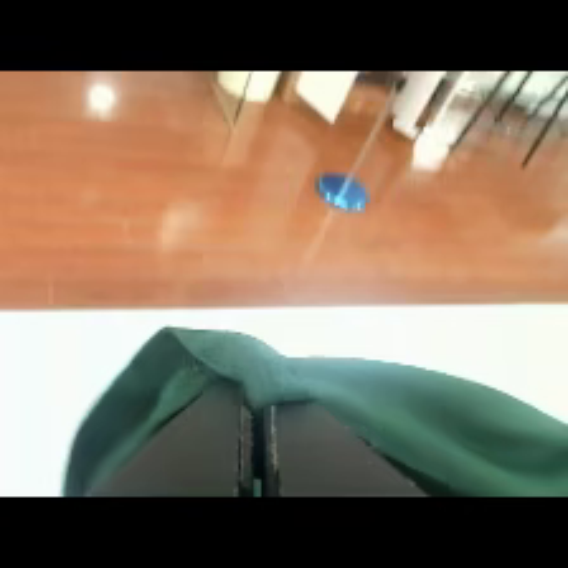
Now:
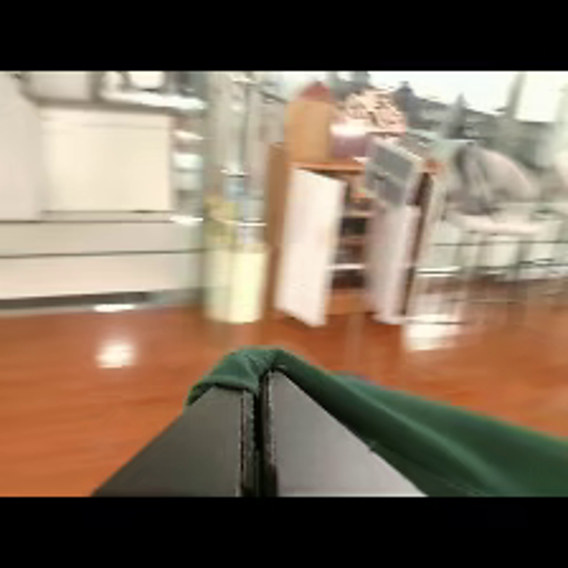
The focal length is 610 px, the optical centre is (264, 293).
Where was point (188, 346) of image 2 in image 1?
[195, 110]
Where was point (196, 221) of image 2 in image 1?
out of view
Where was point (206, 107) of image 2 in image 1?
out of view
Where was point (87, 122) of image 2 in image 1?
out of view
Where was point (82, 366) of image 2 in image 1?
[79, 110]
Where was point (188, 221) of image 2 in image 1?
out of view
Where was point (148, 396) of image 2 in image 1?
[147, 158]
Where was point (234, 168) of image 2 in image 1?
out of view
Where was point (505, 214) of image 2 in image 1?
out of view
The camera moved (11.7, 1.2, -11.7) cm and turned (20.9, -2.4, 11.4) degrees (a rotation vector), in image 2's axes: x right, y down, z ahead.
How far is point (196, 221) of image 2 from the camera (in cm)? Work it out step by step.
Same point in image 1: out of view, so can't triangulate
Depth by eye ≈ 335.3 cm
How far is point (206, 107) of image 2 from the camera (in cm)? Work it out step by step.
Same point in image 1: out of view, so can't triangulate
Depth by eye ≈ 315.6 cm
